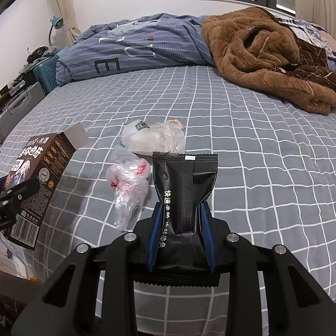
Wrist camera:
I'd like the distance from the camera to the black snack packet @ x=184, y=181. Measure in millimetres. 125
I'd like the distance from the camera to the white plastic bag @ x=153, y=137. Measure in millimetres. 249
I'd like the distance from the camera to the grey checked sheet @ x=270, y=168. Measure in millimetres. 233
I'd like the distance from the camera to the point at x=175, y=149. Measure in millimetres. 256
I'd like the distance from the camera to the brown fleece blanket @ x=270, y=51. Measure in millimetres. 390
